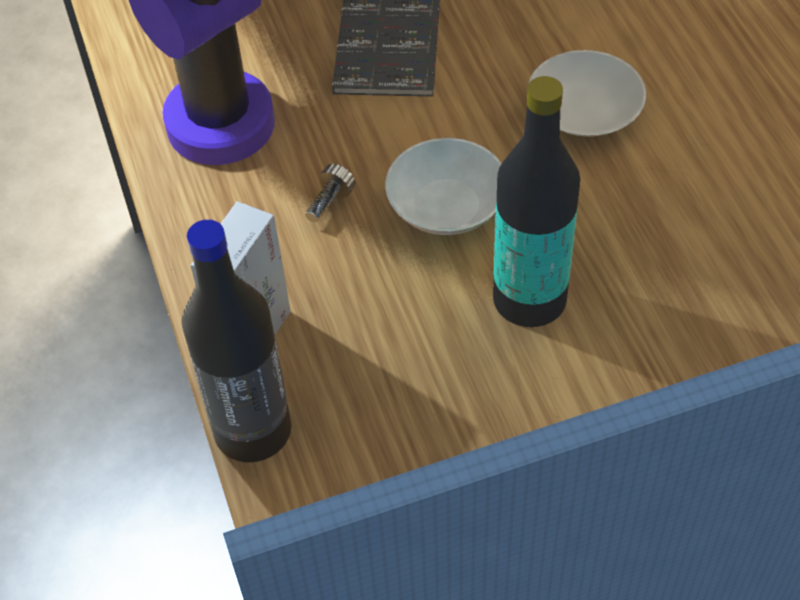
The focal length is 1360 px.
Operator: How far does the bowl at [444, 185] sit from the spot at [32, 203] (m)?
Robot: Straight line: 1.09 m.
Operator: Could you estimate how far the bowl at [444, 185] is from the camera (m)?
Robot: 1.48 m from the camera.
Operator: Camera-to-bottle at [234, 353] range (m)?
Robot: Close to 1.14 m.
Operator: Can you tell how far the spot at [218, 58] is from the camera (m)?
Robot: About 1.42 m from the camera.
